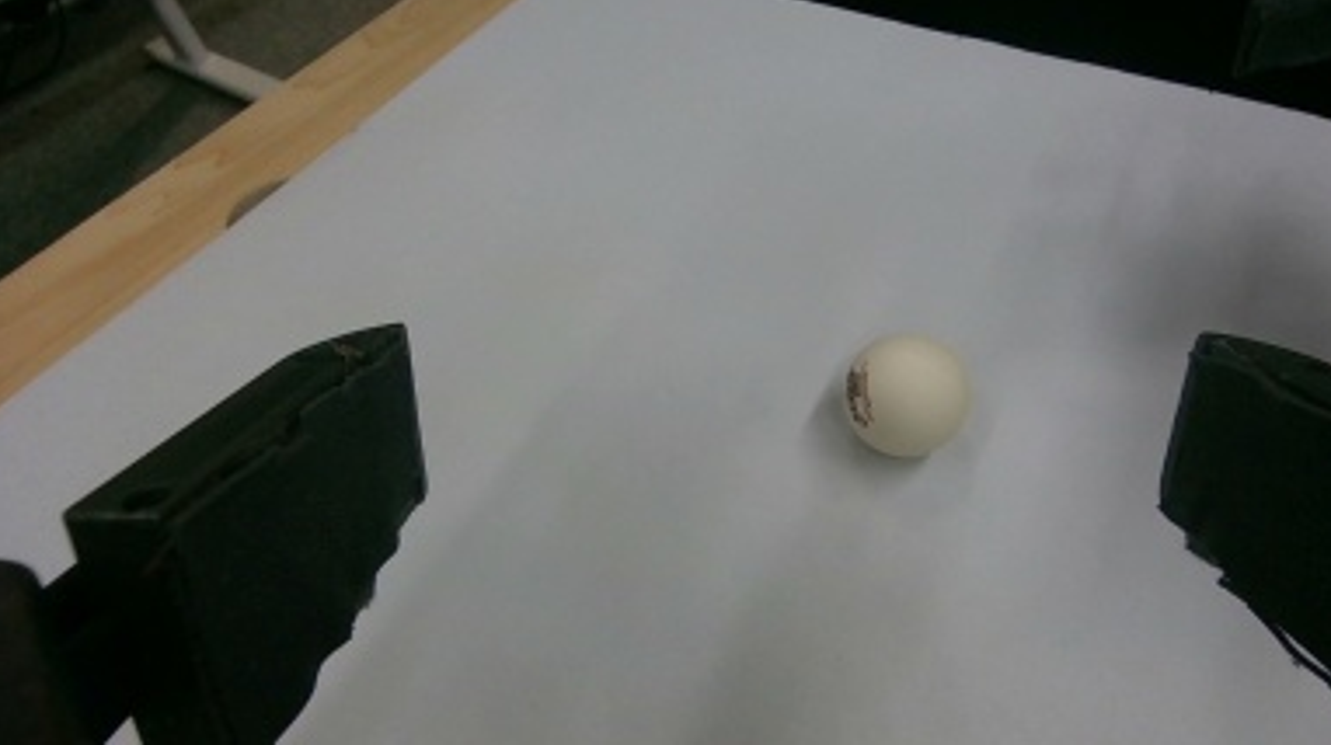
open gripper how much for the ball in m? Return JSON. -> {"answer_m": 0.039}
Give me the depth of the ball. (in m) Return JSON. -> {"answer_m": 0.230}
